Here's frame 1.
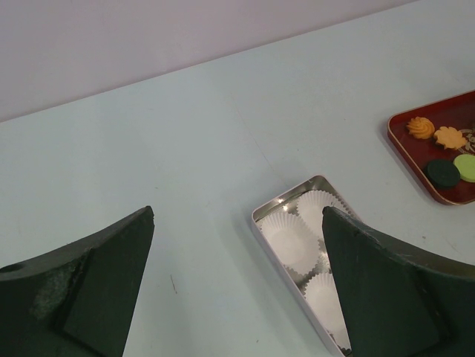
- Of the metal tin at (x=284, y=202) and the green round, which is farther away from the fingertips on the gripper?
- the green round
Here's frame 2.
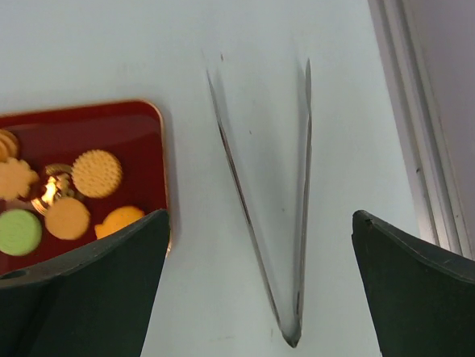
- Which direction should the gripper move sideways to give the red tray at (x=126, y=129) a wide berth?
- right
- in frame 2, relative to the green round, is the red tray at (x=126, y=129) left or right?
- right
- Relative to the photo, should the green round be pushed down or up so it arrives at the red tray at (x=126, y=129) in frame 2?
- up
